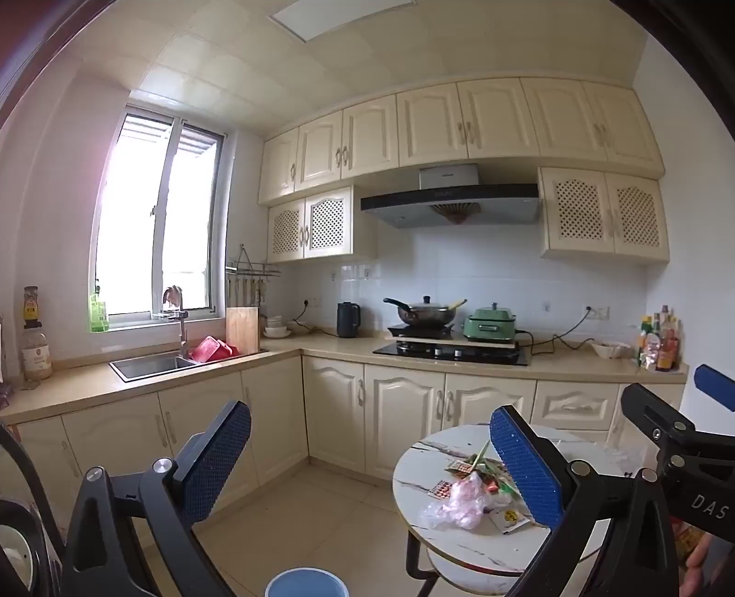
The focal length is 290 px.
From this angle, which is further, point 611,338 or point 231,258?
point 231,258

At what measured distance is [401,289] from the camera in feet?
6.28

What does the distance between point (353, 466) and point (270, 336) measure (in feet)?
3.49

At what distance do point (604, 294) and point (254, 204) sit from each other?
2.52 m

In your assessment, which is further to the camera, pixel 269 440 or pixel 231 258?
pixel 231 258

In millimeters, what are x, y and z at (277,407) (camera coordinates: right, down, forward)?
(-507, 608, 1475)

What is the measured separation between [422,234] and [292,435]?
1.52 meters

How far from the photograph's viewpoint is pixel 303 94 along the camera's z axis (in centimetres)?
150.7

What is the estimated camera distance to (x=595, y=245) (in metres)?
1.13

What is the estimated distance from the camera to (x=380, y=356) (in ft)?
4.80

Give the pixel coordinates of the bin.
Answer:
[306, 584]

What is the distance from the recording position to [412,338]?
4.681 ft

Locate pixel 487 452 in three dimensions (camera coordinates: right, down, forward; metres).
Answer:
(0.361, 0.460, 0.718)

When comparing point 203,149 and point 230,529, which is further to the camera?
point 203,149

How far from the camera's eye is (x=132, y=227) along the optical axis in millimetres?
1293

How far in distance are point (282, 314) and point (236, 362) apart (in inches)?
40.60

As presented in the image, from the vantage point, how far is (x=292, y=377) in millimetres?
1597

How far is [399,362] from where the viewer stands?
1383 millimetres
